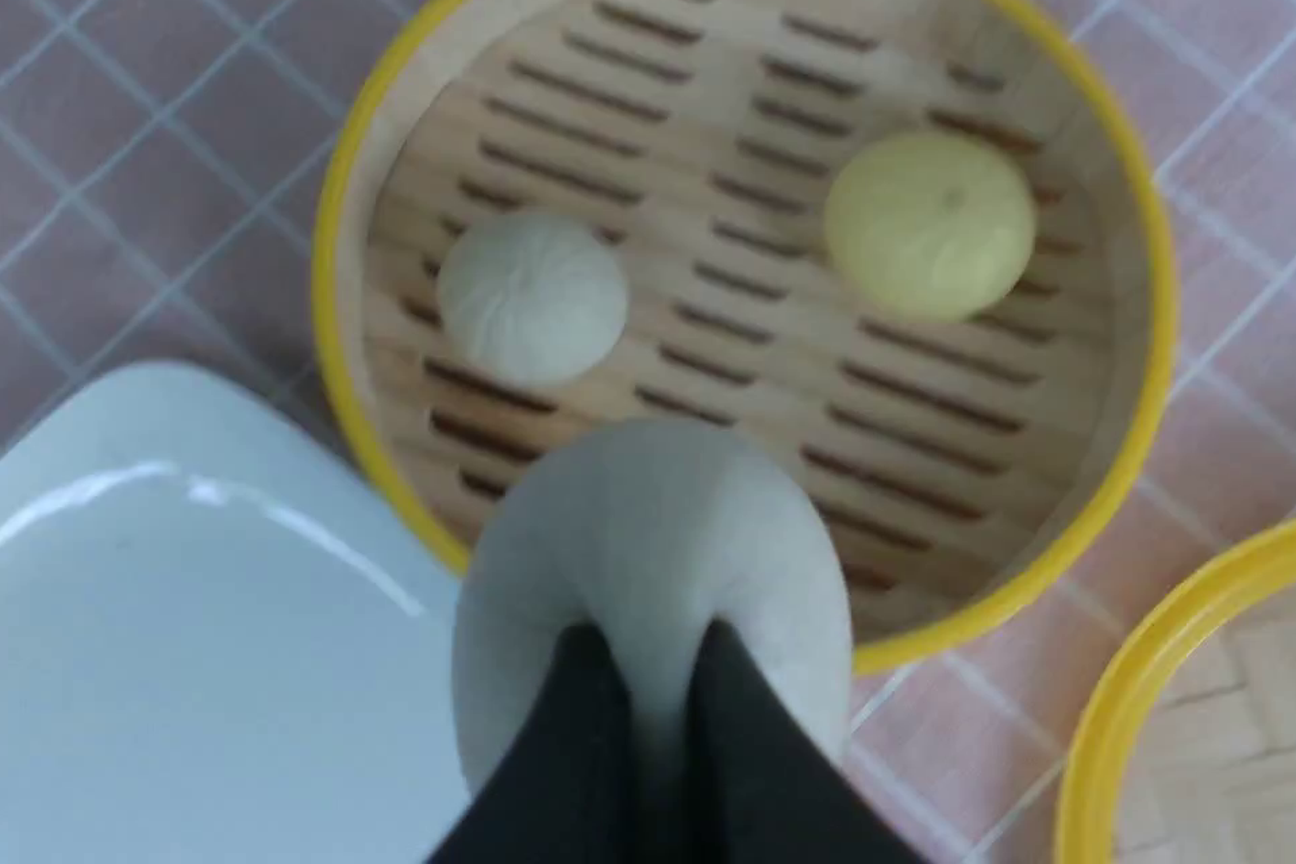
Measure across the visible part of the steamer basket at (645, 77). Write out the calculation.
Actual span ≈ 22.3 cm
Opposite edges: (333, 160), (1169, 365)
Span in the image = √((1169 - 333)² + (365 - 160)²) = 861 px
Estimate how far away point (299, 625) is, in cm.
36.7
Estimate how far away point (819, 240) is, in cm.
35.7
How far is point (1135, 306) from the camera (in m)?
0.316
